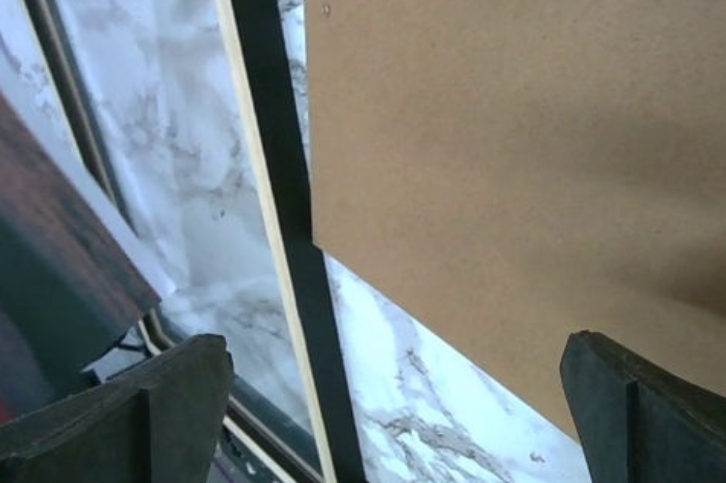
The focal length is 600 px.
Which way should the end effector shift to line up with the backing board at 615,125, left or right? right
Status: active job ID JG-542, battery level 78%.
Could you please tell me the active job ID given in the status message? The active job ID is JG-542.
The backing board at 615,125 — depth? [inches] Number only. 6.1
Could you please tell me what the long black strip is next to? The long black strip is next to the large brown board.
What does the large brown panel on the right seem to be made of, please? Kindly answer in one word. Fibreboard
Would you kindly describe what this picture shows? A close-up view shows a plain brown board and a long black strip with a pale edge against white and grey marble-patterned surfaces, with two dark gripper fingers at the bottom.
